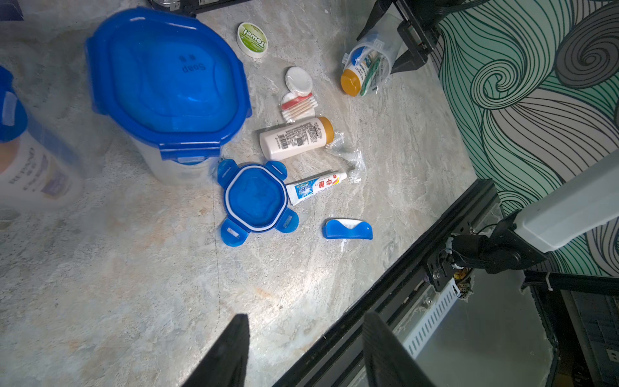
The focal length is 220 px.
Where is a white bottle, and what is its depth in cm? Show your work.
Position in the image: (295, 137)
Endpoints: (261, 149), (332, 126)
Span in pixels = √((332 − 261)² + (149 − 126)²) = 75 px
Physical span ≈ 11.7 cm
Depth = focal length × physical span / span in pixels = 220 × 11.7 / 75 = 34.3 cm
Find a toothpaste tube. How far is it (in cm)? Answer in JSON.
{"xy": [314, 185], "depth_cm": 33.5}
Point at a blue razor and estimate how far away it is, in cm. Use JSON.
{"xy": [346, 229], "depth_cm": 35.0}
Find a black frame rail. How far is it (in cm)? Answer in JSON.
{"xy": [385, 295], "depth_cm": 37.0}
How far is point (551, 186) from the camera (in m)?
0.548
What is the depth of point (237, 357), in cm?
7.6
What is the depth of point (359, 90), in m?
0.391
